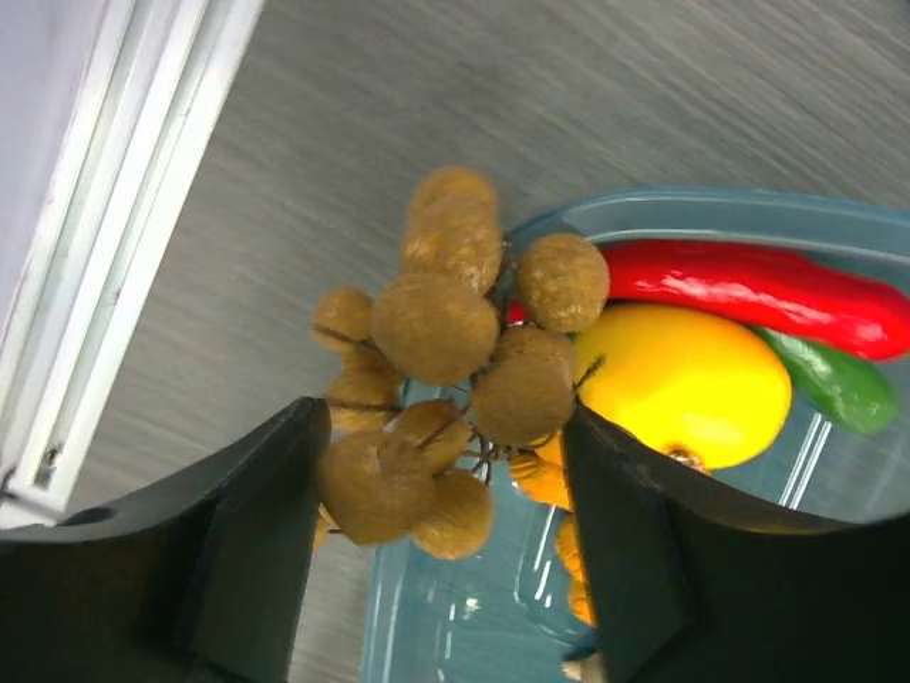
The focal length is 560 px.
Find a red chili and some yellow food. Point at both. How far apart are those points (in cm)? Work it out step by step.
Red chili: pixel (772, 288), depth: about 20.0 cm
Yellow food: pixel (700, 390), depth: about 19.8 cm
Difference across the image: about 4.6 cm
Depth difference = 20.0 - 19.8 = 0.2 cm
Total distance = sqrt(difference across the image^2 + depth difference^2) = sqrt(4.6^2 + 0.2^2) = 4.6 cm
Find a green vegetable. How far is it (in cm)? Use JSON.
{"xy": [848, 390], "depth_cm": 23.4}
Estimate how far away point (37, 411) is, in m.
0.291
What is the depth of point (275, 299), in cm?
25.1
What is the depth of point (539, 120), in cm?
22.4
